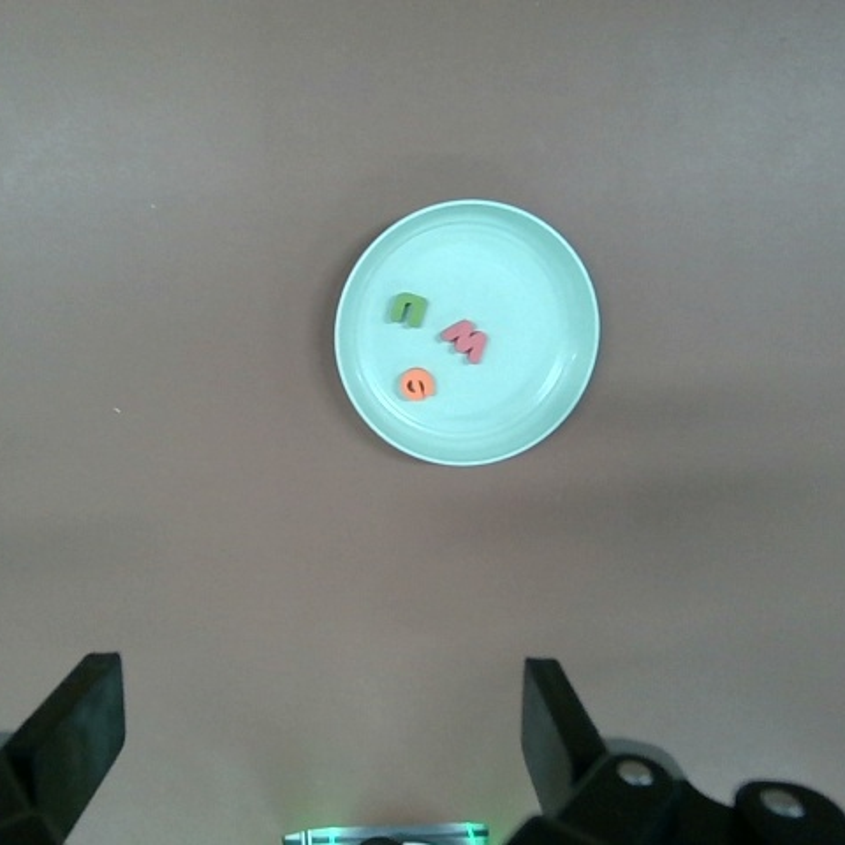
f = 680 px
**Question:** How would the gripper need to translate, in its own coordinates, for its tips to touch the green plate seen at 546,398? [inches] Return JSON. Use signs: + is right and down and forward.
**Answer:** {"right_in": 5.9, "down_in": -1.5, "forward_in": 14.8}

